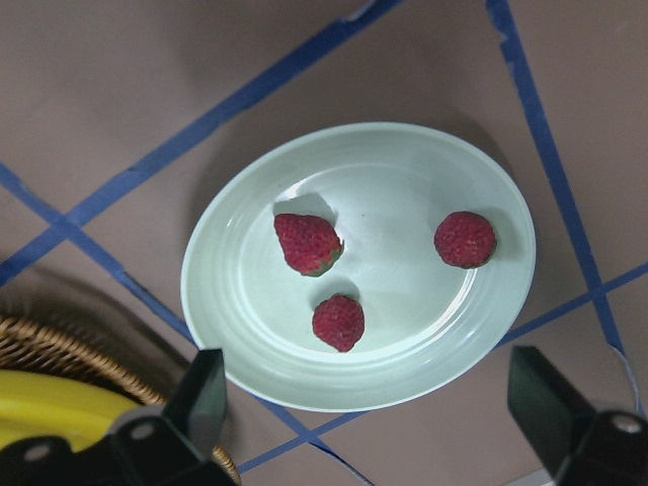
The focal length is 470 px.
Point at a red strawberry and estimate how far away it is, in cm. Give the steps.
Location: (464, 237)
Edge pixels: (434, 239), (495, 239)
Span in the image = 495 - 434 = 61 px
True span ≈ 3.2 cm
Depth = focal length * true span / span in the image = 470 * 3.2 / 61 = 24.7 cm
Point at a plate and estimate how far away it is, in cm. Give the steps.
Location: (386, 181)
Edge pixels: (185, 316), (529, 218)
Span in the image = sqrt((529 - 185)^2 + (316 - 218)^2) = 358 px
True span ≈ 19.1 cm
Depth = focal length * true span / span in the image = 470 * 19.1 / 358 = 25.1 cm
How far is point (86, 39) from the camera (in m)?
0.20
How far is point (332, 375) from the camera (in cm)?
31.5
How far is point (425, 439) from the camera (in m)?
0.39
